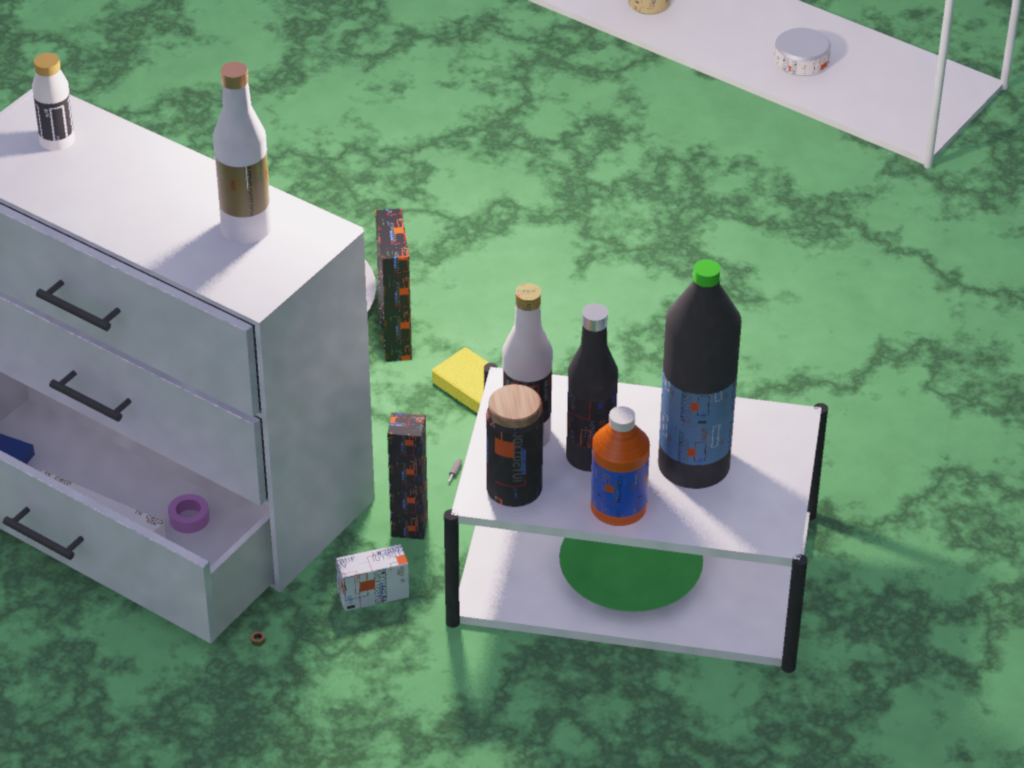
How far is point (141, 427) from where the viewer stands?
3.44 metres

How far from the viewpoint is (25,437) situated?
3.68 meters

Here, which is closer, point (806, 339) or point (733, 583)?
point (733, 583)

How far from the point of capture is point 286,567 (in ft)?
11.43

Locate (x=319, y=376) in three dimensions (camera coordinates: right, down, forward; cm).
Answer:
(-23.1, -0.9, 336.1)

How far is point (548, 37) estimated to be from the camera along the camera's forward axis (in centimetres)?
435.6

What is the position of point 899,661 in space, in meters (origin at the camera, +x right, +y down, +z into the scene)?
(0.472, 0.338, 3.418)

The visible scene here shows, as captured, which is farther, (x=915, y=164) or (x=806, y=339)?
(x=915, y=164)

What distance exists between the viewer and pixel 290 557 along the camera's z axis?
3.48 m

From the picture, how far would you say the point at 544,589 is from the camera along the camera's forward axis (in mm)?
3483

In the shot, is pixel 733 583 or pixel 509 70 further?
pixel 509 70

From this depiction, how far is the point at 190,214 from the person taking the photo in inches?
131.18

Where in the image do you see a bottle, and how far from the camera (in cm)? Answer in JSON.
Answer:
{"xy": [699, 382], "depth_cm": 324.6}

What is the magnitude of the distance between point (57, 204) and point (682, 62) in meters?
1.28

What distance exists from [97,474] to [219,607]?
1.077 ft

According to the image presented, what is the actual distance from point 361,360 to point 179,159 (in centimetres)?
32.9

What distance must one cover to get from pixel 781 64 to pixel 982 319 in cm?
60.6

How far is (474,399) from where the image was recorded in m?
3.71
